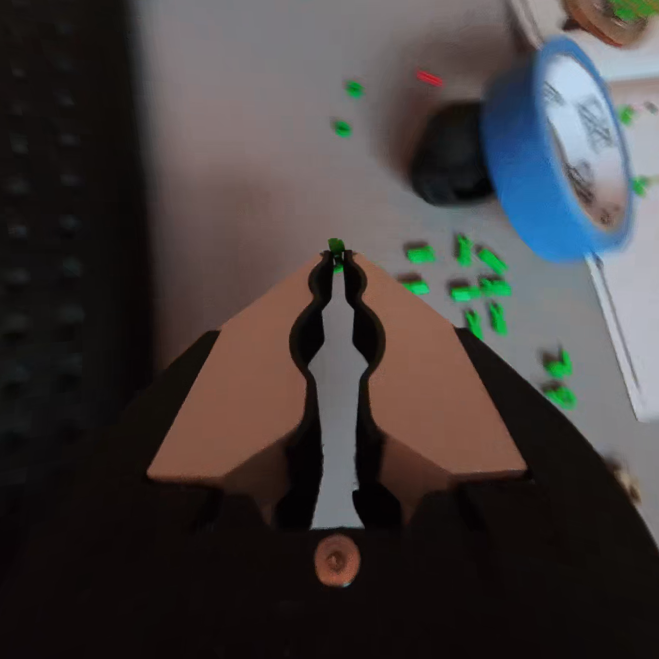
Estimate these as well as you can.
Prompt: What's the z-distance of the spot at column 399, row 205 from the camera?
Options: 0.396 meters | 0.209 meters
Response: 0.209 meters

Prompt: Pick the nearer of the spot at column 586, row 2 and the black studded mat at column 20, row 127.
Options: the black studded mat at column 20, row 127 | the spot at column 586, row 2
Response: the black studded mat at column 20, row 127

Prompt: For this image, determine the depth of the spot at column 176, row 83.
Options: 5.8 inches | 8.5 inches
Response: 8.5 inches

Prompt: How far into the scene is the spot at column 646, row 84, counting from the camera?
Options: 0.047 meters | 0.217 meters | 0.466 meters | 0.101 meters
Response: 0.217 meters

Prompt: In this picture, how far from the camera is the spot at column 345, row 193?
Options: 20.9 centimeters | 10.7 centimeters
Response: 20.9 centimeters

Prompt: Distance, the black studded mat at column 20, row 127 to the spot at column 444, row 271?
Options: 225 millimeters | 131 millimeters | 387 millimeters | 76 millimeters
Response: 225 millimeters

